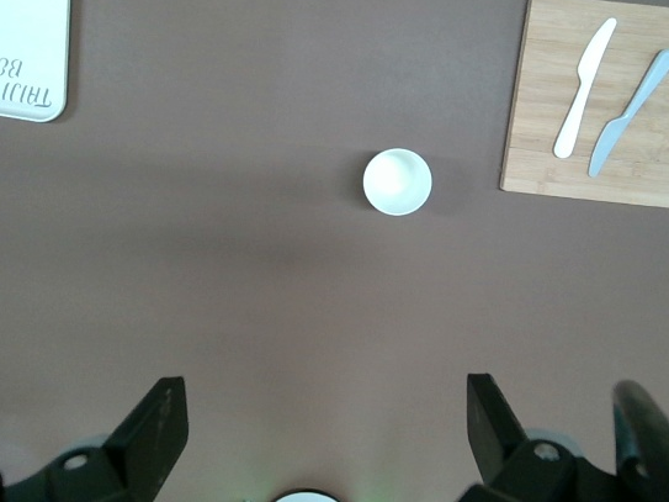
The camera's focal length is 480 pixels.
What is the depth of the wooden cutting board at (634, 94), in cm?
57.7
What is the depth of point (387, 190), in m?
0.56
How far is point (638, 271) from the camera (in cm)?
63.8
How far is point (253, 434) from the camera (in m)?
0.69
